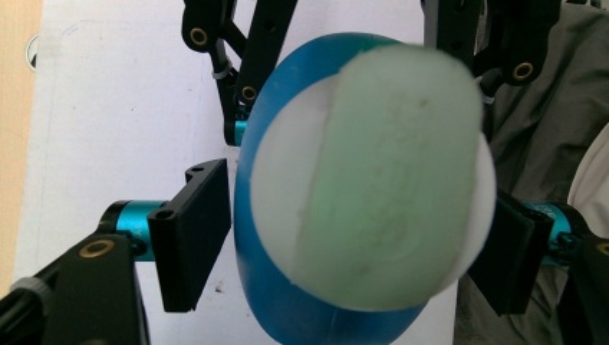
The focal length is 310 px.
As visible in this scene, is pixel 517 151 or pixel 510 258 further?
pixel 517 151

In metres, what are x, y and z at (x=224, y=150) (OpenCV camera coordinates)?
(-0.090, -0.025, 0.351)

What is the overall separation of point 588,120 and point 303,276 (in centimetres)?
40.2

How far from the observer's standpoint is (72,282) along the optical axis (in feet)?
0.200

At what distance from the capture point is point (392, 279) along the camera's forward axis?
0.061 metres

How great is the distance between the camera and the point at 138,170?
1.167 feet

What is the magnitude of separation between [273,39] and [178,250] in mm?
90

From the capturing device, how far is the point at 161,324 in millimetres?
349

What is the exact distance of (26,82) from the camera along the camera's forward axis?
384mm

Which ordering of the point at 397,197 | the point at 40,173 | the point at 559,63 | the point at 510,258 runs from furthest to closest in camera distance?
1. the point at 40,173
2. the point at 559,63
3. the point at 510,258
4. the point at 397,197

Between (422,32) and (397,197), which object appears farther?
(422,32)

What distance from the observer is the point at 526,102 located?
0.349 metres

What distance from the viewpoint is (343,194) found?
56mm

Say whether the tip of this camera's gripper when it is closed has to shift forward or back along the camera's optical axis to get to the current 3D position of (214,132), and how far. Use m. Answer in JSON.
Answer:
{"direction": "forward", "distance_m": 0.238}

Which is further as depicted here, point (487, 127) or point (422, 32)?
point (487, 127)

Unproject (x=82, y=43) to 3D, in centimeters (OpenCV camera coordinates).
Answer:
(-26.2, -15.2, 36.4)

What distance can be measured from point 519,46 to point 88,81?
42.0 centimetres

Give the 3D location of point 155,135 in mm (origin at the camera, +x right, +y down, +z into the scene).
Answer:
(-170, -42, 356)

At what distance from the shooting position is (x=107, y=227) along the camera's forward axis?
0.084 m

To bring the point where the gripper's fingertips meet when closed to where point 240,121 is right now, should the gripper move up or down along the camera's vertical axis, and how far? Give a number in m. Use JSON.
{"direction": "up", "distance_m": 0.032}

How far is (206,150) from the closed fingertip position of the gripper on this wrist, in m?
0.270

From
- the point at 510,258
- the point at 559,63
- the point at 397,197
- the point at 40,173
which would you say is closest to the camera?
the point at 397,197

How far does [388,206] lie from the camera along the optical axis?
56mm

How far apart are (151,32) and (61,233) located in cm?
25.6

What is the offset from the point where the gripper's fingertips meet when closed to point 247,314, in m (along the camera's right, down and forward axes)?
(-0.073, 0.149, 0.230)

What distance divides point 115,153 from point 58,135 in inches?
2.89

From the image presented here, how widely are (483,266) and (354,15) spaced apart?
0.329 meters
